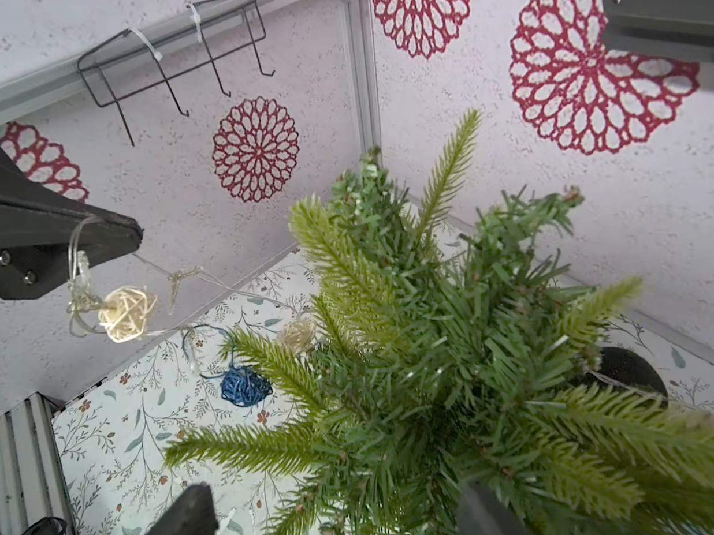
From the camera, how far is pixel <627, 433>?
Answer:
Roughly 0.152 meters from the viewpoint.
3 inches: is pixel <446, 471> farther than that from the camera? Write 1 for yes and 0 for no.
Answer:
1
